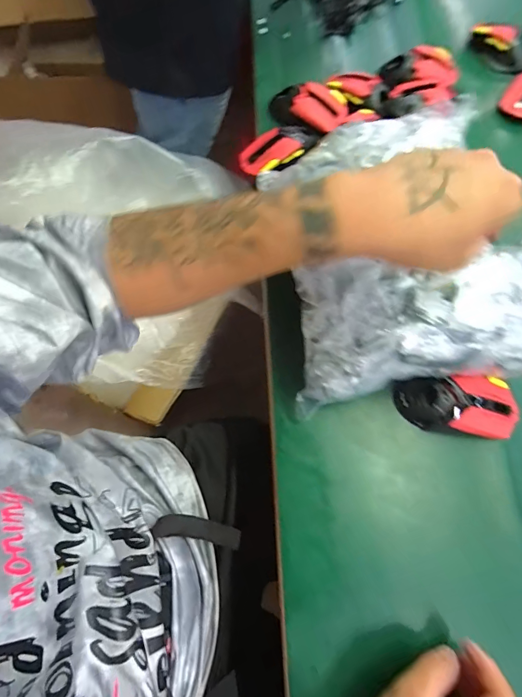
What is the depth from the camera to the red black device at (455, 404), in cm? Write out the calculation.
Edge pixels: (395, 407), (518, 407)
Actual size across the line of sight ≈ 13.5 cm
Size in the image = 518 − 395 = 123 px
Focal length ≈ 370 px
Distance = focal length × actual size ÷ size in the image = 370 × 13.5 ÷ 123 = 40.6 cm
